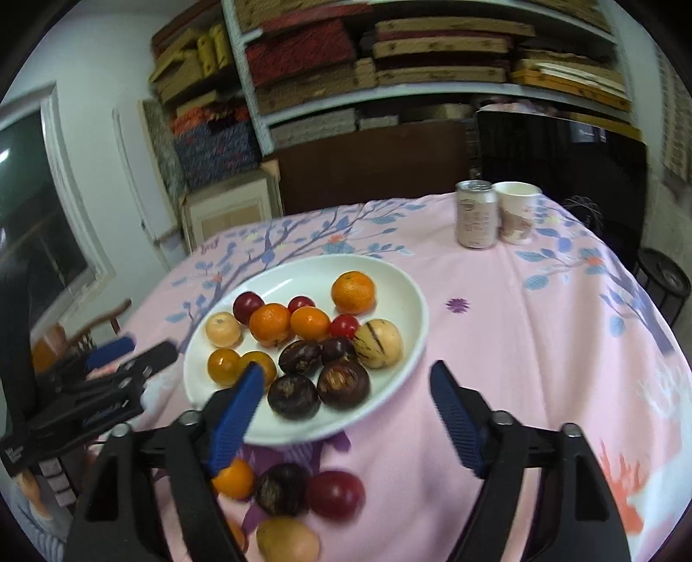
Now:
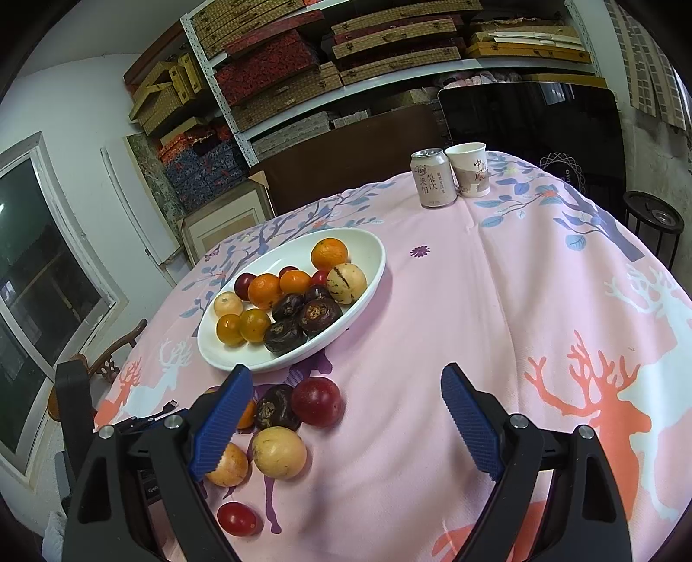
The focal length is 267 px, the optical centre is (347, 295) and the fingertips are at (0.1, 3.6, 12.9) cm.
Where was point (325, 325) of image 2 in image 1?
[350, 402]
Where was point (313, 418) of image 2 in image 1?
[329, 512]
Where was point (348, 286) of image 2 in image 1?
[382, 352]
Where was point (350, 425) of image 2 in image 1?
[369, 518]
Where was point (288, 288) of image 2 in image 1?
[300, 330]
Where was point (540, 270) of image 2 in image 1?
[585, 360]
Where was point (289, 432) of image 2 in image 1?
[303, 527]
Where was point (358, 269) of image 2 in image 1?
[396, 331]
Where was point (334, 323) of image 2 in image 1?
[362, 402]
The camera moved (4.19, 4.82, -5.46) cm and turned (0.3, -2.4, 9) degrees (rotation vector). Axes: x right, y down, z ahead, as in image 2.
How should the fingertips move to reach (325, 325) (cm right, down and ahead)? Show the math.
Match in image 1: (350, 402)
Lens distortion: small
Without the rotation = (350, 402) rotated by (-0.3, 2.4, -9) degrees = (378, 401)
Disparity in y = 401 - 325 = 76 px
Pixels from centre = 401 - 295 = 106 px
Depth = (focal length · move down - pixels from centre · move ahead) / disparity = (267 · 4.82 - 106 · (-5.46)) / 76 = (1286.94 - (-578.76)) / 76 = 1865.7 / 76 = 24.5 cm
Right of the camera = (x - centre x) · depth / focal length = (325 - 347) · 24.5 / 267 = -2.0 cm
Down from the camera = (y - centre y) · depth / focal length = (325 - 295) · 24.5 / 267 = 2.8 cm
From the fingertips = (right, down, depth) - fingertips = (-2.0, 2.8, 24.5) - (0.1, 3.6, 12.9) = (-2.1, -0.8, 11.6) cm
Between the fingers? no
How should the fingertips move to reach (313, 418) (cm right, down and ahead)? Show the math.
Match in image 1: (329, 512)
Lens distortion: too large to triangulate
Depth ≈ 17.5 cm
Right of the camera ≈ -2.4 cm
Down from the camera ≈ 8.8 cm
From the fingertips = (right, down, depth) - fingertips = (-2.4, 8.8, 17.5) - (0.1, 3.6, 12.9) = (-2.5, 5.2, 4.6) cm
Between the fingers? no
